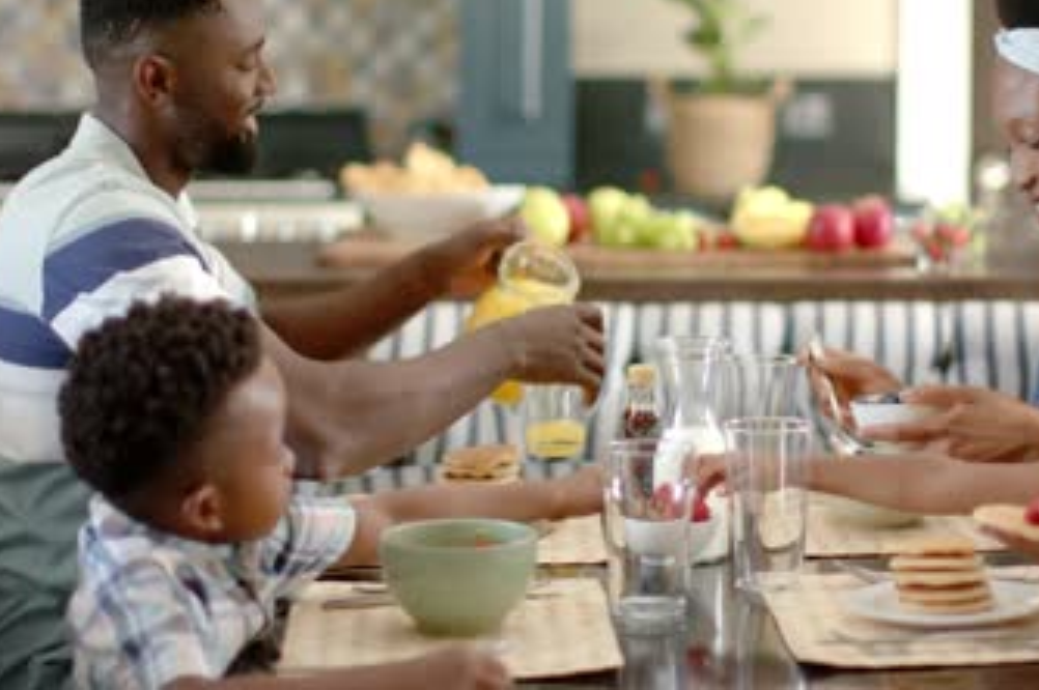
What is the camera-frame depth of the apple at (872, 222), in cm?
393.9
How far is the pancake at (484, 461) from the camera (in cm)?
257.8
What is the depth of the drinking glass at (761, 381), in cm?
246.9
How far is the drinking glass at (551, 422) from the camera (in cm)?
279.7
